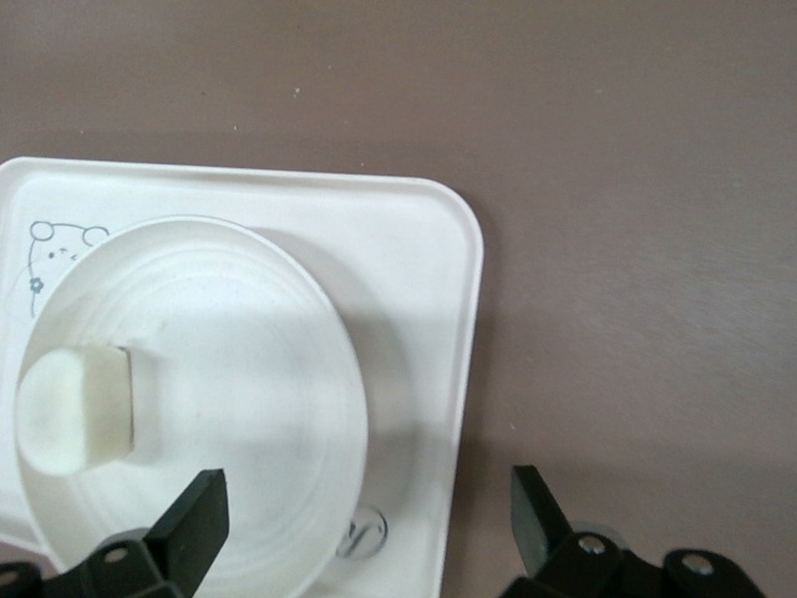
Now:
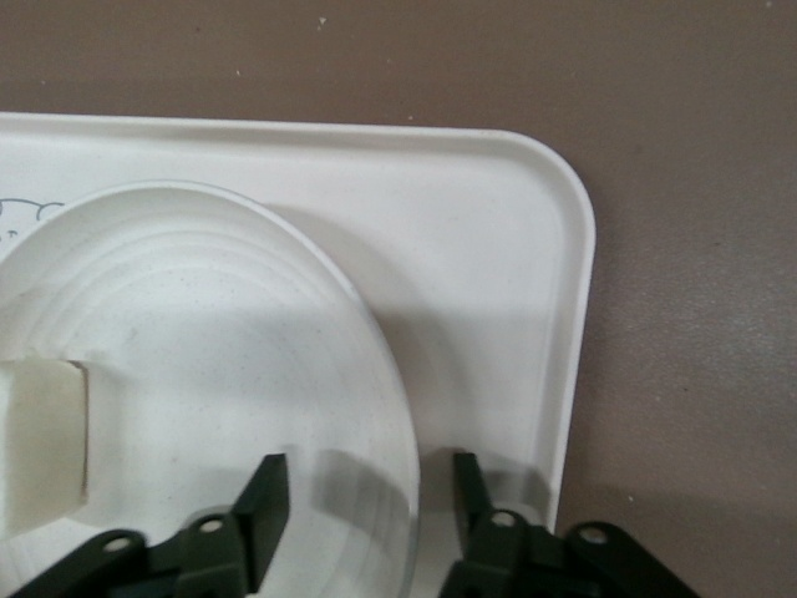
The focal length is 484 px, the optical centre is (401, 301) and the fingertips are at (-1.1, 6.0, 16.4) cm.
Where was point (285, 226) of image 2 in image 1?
[274, 245]
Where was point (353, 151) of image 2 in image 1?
[321, 190]
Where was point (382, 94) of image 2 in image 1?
[342, 147]
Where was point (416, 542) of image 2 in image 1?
[364, 484]
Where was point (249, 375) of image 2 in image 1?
[251, 352]
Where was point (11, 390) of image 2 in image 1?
[81, 366]
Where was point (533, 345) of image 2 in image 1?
[447, 328]
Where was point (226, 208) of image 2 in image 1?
[230, 233]
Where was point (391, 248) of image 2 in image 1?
[350, 260]
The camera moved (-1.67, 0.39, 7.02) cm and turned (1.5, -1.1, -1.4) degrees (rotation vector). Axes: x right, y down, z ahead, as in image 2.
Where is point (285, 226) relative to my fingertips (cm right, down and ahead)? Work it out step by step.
Same point in image 1: (274, 245)
Lens distortion: small
Without the rotation = (274, 245) rotated by (-1.5, 1.1, 1.4) degrees = (285, 255)
Parallax in y = 255 - 226 = 29 px
Pixels from centre = 255 - 301 = -46 px
Depth = (focal length × move down - pixels from centre × move ahead) / parallax = (484 × 0.39 - (-46) × 7.02) / 29 = (188.76 - (-322.92)) / 29 = 511.68 / 29 = 17.6 cm
Right of the camera = (x - centre x) × depth / focal length = (285 - 401) × 17.6 / 484 = -4.2 cm
Down from the camera = (y - centre y) × depth / focal length = (226 - 301) × 17.6 / 484 = -2.7 cm
Offset = (right, down, depth) - fingertips = (-4.2, -2.7, 17.6) - (-1.1, 6.0, 16.4) = (-3.1, -8.7, 1.2) cm
Would the fingertips close on that exact spot? no
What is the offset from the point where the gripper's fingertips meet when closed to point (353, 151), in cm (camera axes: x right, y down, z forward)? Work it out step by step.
Same point in image 1: (321, 190)
Lens distortion: small
Without the rotation = (321, 190) rotated by (-1.5, 1.1, 1.4) degrees = (333, 202)
Parallax in y = 202 - 151 = 51 px
Pixels from centre = 202 - 301 = -99 px
Depth = (focal length × move down - pixels from centre × move ahead) / parallax = (484 × 0.39 - (-99) × 7.02) / 51 = (188.76 - (-694.98)) / 51 = 883.74 / 51 = 17.3 cm
Right of the camera = (x - centre x) × depth / focal length = (353 - 401) × 17.3 / 484 = -1.7 cm
Down from the camera = (y - centre y) × depth / focal length = (151 - 301) × 17.3 / 484 = -5.4 cm
Offset = (right, down, depth) - fingertips = (-1.7, -5.4, 17.3) - (-1.1, 6.0, 16.4) = (-0.6, -11.4, 0.9) cm
Would the fingertips close on that exact spot? no
